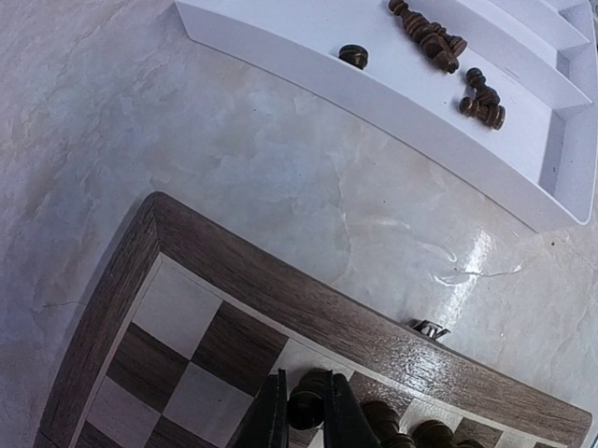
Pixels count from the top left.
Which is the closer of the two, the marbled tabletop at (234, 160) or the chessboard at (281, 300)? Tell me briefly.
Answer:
The chessboard is closer to the camera.
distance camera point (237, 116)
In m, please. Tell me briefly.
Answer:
0.171 meters or so.
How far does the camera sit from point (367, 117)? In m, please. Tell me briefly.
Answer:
Its depth is about 0.169 meters.
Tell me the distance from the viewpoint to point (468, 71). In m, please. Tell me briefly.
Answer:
Roughly 0.176 meters.
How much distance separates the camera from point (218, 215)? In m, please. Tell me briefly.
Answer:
Depth: 0.160 meters.
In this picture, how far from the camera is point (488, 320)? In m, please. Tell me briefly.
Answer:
That's 0.156 meters.
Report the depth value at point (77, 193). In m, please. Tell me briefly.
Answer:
Its depth is about 0.159 meters.
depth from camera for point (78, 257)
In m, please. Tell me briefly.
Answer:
Depth: 0.152 meters.
